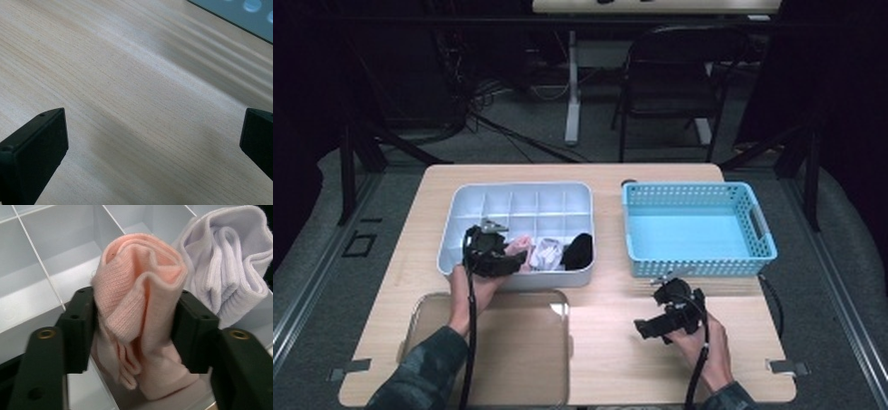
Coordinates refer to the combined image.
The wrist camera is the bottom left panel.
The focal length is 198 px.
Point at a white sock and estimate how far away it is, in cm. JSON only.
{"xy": [229, 252], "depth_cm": 11.3}
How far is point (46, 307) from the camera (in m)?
0.174
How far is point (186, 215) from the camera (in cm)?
16.2
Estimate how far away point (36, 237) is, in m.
0.165
